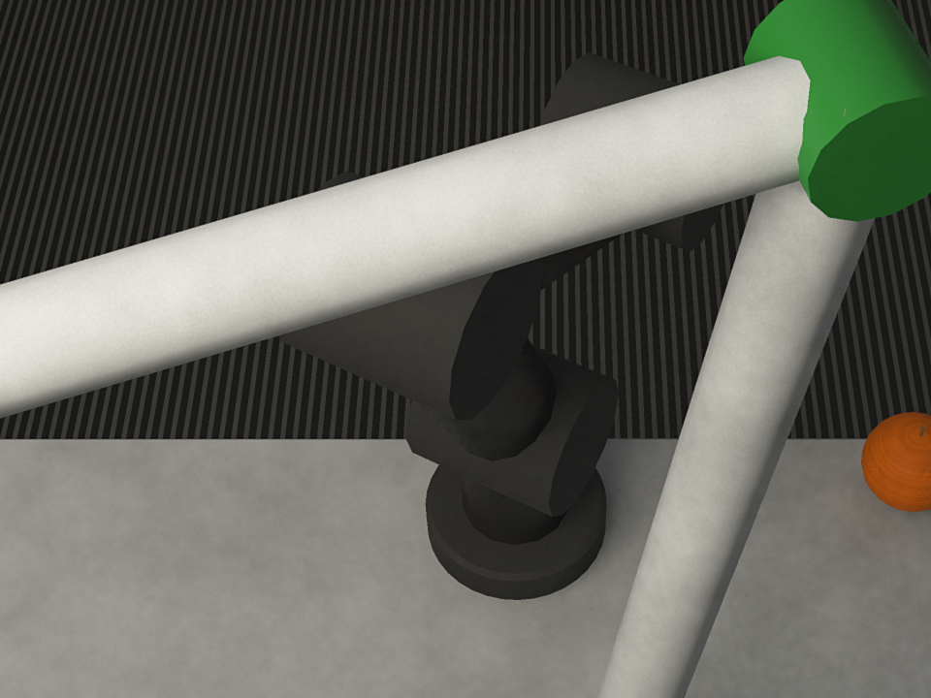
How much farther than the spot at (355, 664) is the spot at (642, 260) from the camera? 1.47 meters
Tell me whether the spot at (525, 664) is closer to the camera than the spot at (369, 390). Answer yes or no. yes
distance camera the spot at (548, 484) 1.09 meters
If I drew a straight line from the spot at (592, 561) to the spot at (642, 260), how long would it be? 1.47 meters
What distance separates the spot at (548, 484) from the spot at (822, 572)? 0.25 meters
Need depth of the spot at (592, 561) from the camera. 1.23 meters
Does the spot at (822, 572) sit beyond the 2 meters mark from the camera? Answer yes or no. no
